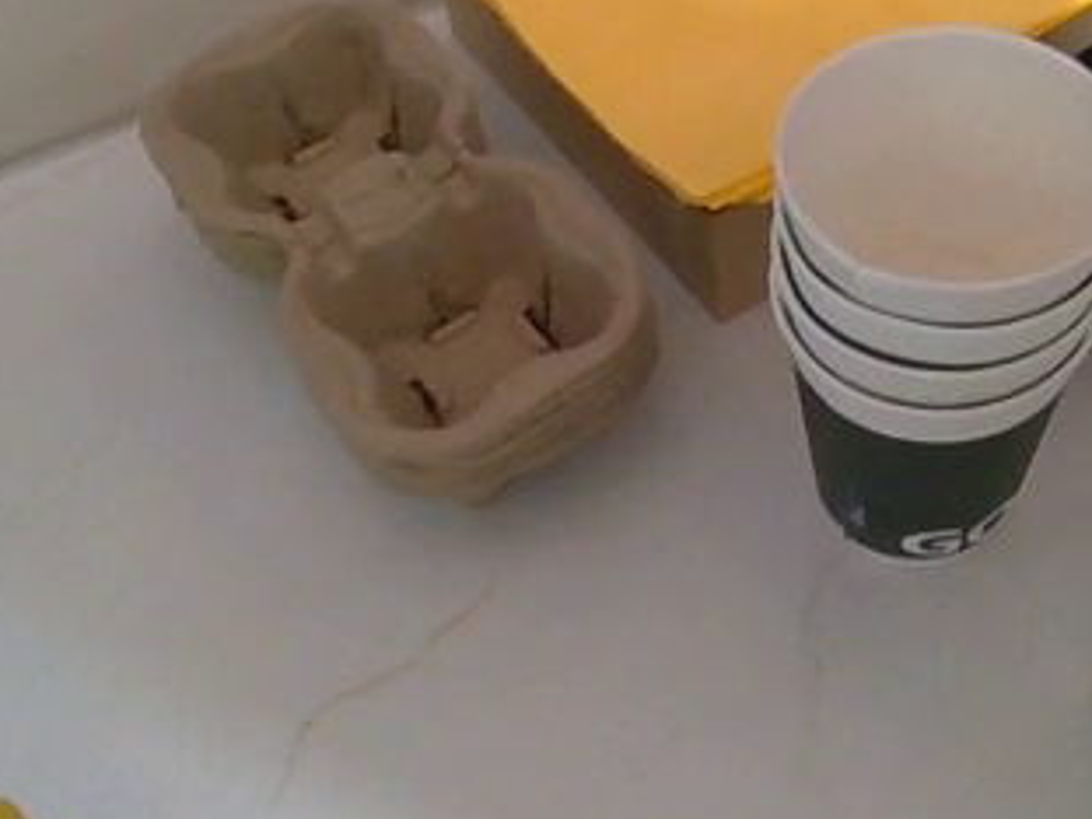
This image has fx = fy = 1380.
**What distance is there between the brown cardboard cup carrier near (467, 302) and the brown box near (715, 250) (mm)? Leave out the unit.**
87

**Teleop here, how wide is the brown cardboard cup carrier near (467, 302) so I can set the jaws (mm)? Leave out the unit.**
93

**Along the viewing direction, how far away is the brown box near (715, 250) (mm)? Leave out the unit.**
469

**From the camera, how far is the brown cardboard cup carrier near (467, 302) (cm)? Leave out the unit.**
47.4

